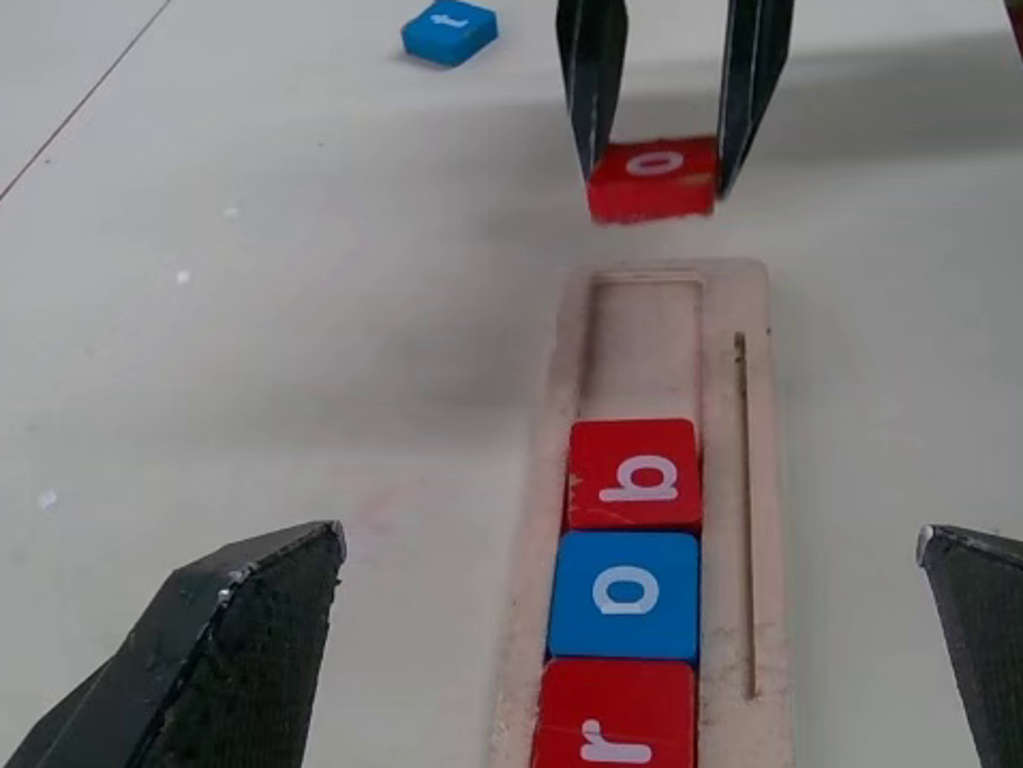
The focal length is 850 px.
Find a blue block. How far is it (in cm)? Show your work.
Pixel: (452, 28)
Opposite edges: (412, 20), (486, 44)
Size in pixels = √((486 − 412)² + (44 − 20)²) = 78 px
Physical size ≈ 3.2 cm
Depth = focal length × physical size ÷ size in pixels = 850 × 3.2 ÷ 78 = 34.9 cm
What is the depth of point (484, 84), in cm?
32.7
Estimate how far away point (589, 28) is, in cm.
20.9
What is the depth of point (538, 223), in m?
0.270
